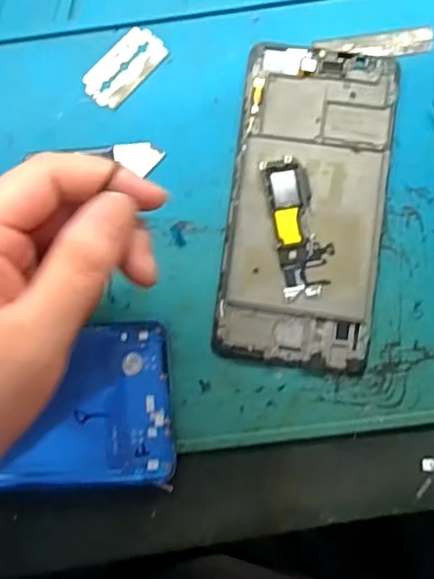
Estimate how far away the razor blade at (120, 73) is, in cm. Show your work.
Edges: (91, 99), (155, 35)
Real size ≈ 4.5 cm
Apparent size = √((155 − 91)² + (99 − 35)²) = 91 px
Focal length ≈ 610 px
Depth = focal length × real size / apparent size = 610 × 4.5 / 91 = 30.2 cm
